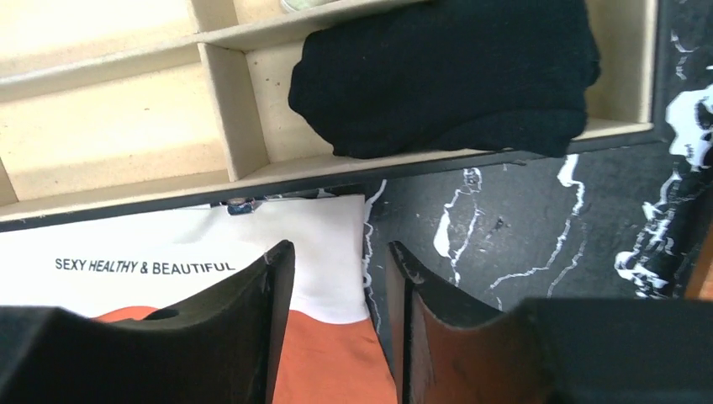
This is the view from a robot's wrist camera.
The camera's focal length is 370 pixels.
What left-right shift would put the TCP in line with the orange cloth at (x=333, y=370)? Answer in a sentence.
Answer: The arm's lateral step to align the jaws with the orange cloth at (x=333, y=370) is 0.008 metres to the left.
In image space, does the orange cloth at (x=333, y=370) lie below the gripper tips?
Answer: Yes.
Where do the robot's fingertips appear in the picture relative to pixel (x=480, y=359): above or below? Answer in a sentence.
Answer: In the picture, the robot's fingertips are above pixel (x=480, y=359).
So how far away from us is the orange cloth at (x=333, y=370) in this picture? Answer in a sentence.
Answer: Along the camera's viewing axis, the orange cloth at (x=333, y=370) is 0.237 metres out.
